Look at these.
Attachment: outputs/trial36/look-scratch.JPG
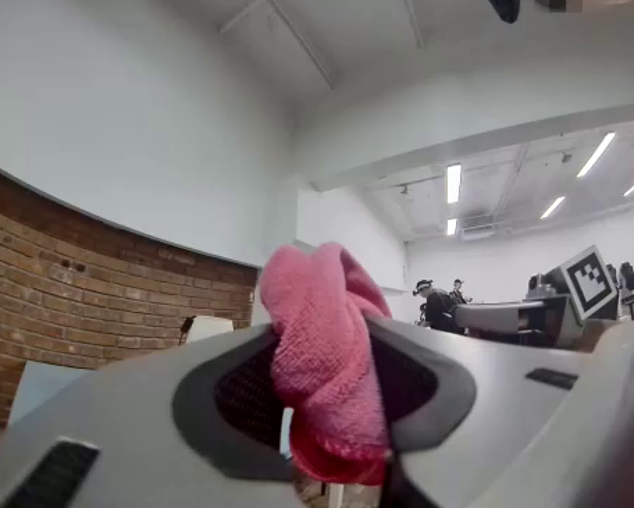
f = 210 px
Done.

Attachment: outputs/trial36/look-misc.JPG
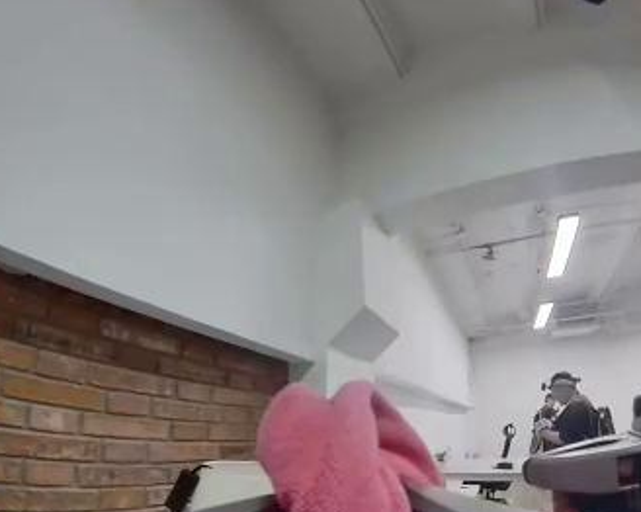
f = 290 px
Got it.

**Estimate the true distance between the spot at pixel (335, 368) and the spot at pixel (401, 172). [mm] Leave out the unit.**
971

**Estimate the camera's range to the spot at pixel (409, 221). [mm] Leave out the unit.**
1460

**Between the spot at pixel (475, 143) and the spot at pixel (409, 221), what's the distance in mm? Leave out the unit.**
480

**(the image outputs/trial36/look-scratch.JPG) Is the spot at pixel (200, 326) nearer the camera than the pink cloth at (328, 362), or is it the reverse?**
pink cloth at (328, 362)

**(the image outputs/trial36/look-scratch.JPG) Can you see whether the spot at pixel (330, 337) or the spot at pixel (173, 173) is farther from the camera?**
spot at pixel (173, 173)

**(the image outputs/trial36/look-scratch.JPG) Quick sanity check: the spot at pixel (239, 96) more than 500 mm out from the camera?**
yep

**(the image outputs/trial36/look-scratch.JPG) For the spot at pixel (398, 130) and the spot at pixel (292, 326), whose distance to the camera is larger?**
spot at pixel (398, 130)

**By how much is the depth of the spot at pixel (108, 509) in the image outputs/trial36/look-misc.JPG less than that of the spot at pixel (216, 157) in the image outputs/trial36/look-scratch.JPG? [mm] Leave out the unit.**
686

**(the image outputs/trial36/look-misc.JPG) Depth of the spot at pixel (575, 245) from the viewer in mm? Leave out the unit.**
2943

